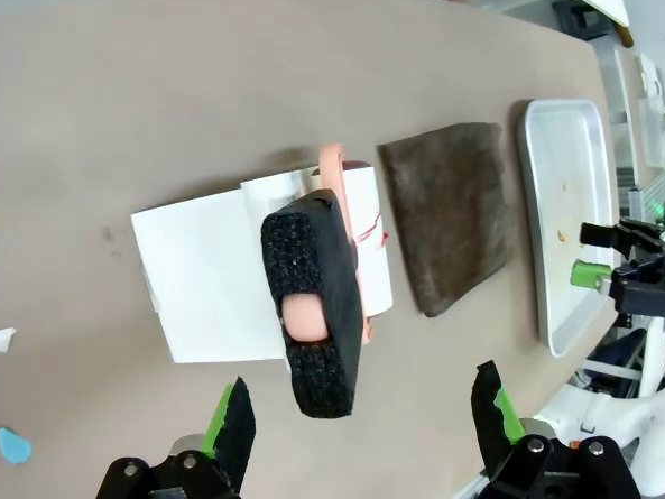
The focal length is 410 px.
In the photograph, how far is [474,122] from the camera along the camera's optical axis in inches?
15.37

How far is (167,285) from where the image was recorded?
238mm

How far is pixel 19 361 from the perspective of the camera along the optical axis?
196mm

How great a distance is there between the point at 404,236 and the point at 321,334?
0.23 meters

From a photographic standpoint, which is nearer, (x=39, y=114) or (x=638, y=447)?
(x=39, y=114)

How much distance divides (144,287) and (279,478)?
197 millimetres

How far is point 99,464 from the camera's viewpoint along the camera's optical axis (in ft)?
0.74

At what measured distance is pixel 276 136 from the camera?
288mm

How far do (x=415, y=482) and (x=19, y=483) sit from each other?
0.39 meters

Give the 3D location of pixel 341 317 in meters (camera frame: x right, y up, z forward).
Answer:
(0.004, -0.027, 0.158)

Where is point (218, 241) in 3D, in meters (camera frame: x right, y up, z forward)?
(-0.064, 0.004, 0.222)

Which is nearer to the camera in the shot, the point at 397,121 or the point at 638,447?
the point at 397,121

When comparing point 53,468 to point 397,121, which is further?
point 397,121

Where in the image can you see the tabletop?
[138, 102]

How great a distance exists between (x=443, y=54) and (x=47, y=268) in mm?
403

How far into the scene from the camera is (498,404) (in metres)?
0.10

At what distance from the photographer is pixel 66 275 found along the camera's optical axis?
0.702 feet

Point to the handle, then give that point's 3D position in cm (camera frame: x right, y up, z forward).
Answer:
(305, 319), at (-0.9, -2.5, 14.2)

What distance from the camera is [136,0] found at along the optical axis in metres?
0.22
